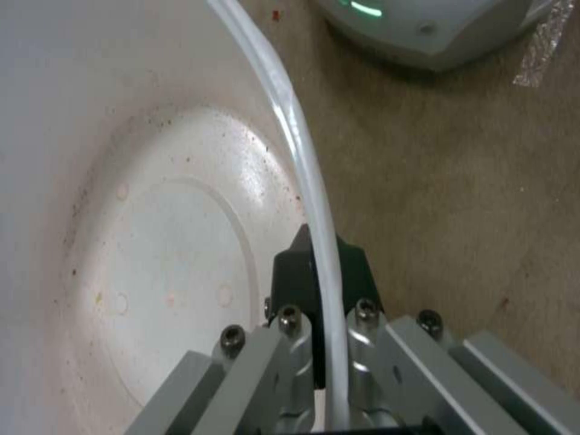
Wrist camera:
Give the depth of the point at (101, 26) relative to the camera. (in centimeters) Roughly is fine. around 17 cm
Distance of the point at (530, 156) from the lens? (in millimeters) around 587 mm
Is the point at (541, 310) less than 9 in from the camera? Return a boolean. false
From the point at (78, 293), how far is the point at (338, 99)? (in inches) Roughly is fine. around 26 in
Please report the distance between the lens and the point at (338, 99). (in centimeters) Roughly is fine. around 74 cm
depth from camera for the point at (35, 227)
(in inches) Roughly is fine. around 8 in
